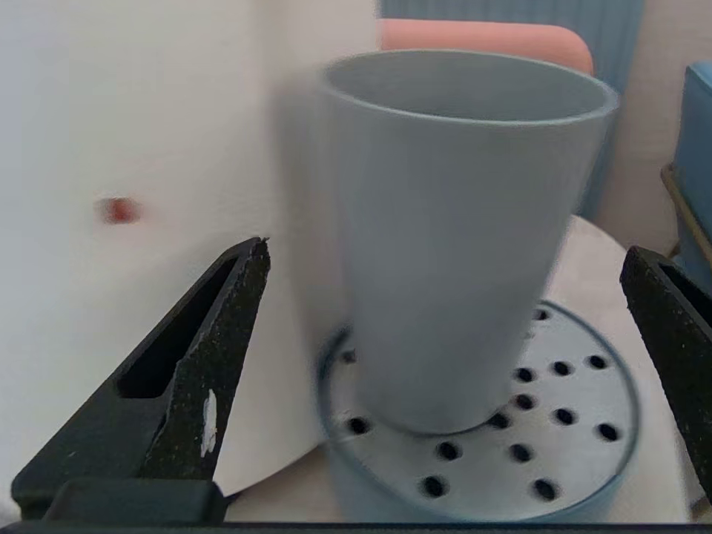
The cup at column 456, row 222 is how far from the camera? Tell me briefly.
About 4.7 inches from the camera.
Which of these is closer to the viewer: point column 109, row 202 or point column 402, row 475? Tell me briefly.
Point column 109, row 202, I think.
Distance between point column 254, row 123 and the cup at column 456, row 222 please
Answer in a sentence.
They're about 2.5 inches apart.
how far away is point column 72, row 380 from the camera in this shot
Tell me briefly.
Somewhere near 6.3 inches.
